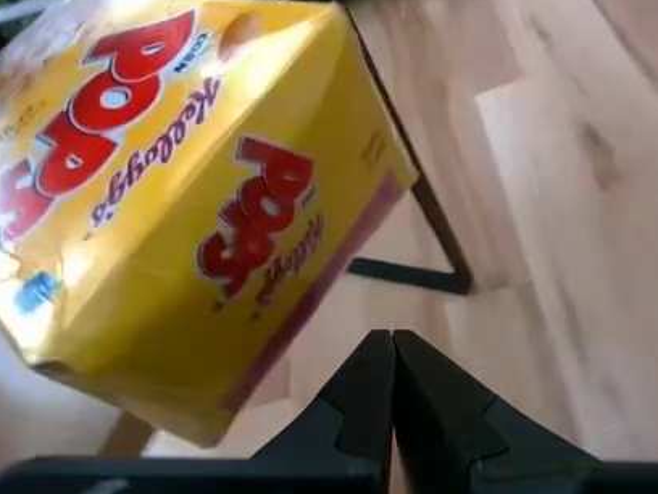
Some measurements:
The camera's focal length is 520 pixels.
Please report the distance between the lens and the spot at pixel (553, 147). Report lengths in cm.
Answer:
28.5
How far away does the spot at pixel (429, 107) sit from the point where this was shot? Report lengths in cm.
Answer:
35.0
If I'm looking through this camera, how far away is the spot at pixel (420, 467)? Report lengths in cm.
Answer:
7.9
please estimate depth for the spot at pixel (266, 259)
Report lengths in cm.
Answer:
8.4
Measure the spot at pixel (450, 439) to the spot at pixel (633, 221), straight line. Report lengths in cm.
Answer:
22.2
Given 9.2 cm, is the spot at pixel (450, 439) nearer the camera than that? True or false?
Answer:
True
